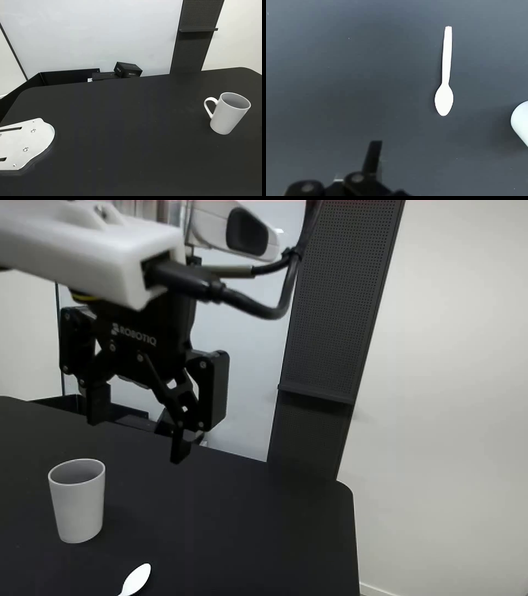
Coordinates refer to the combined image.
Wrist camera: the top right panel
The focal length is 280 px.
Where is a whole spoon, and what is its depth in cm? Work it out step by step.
Location: (445, 71)
Endpoints: (443, 37), (443, 116)
Apparent span = 116 - 37 = 79 px
Actual span ≈ 13.4 cm
Depth = focal length × actual span / apparent span = 280 × 13.4 / 79 = 47.5 cm
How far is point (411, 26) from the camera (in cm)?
42.9
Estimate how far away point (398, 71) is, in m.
0.46
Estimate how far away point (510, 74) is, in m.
0.48
